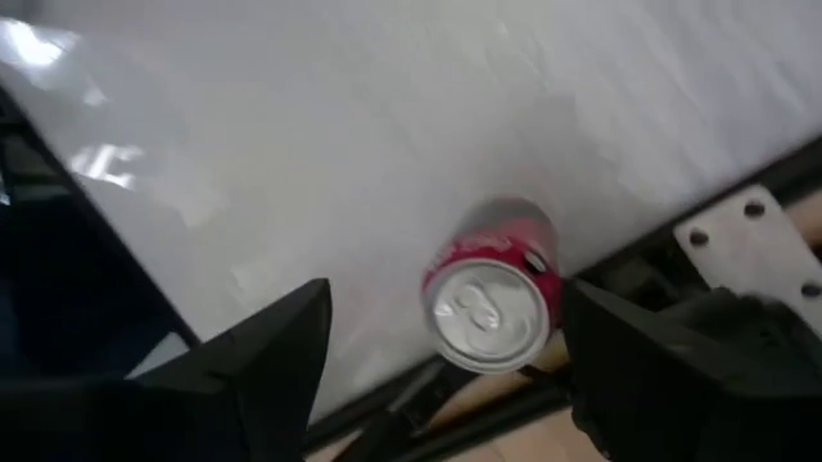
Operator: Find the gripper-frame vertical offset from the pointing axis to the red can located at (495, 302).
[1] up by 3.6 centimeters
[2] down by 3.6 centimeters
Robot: 2
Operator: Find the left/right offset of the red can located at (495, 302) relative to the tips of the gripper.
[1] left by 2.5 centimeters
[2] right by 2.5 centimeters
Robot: 2
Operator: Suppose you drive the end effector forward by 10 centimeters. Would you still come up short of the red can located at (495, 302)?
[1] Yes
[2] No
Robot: 2
